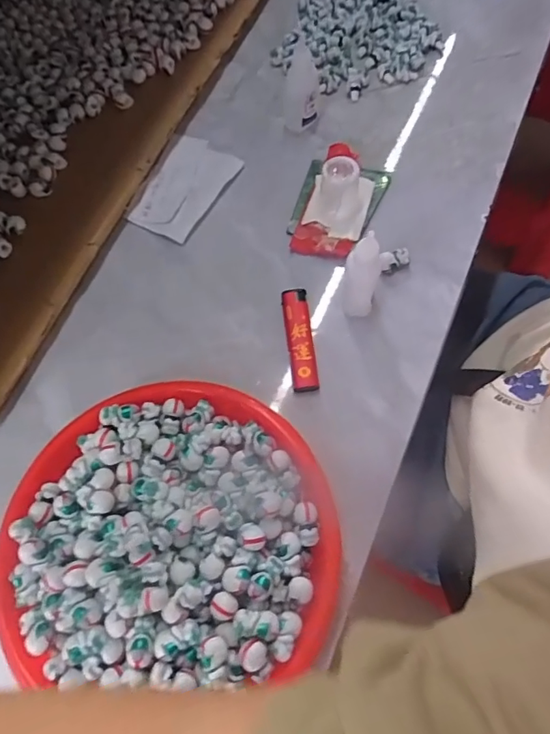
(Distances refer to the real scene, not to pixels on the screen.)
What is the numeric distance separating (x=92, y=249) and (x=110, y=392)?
11.7 centimetres

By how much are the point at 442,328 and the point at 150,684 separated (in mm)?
284

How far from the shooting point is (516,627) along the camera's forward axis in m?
0.167

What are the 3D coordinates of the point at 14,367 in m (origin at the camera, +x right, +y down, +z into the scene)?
(-0.186, 0.000, 0.354)

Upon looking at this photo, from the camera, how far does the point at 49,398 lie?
359mm

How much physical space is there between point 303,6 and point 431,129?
19.5cm

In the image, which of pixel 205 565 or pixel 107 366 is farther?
pixel 107 366

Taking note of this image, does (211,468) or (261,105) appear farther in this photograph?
(261,105)

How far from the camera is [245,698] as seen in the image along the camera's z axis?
0.190m

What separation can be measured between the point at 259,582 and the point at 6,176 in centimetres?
38.2

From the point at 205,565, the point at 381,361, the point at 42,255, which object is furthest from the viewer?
the point at 42,255

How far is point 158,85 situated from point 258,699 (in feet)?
1.577

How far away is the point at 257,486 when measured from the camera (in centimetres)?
29.2

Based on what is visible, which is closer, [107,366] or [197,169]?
[107,366]

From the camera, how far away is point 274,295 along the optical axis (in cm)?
38.2

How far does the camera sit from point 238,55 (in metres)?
0.479

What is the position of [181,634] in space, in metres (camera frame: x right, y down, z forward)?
(-0.049, 0.141, 0.261)

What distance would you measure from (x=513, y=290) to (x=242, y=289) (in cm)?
33.3

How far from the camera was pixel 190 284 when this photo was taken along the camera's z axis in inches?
15.26

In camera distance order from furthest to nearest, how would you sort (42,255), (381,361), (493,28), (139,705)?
(493,28) → (42,255) → (381,361) → (139,705)

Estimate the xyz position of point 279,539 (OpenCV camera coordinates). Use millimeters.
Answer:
(2, 101, 291)

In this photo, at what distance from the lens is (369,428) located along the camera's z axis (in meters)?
0.337

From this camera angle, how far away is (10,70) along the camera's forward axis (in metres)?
0.471
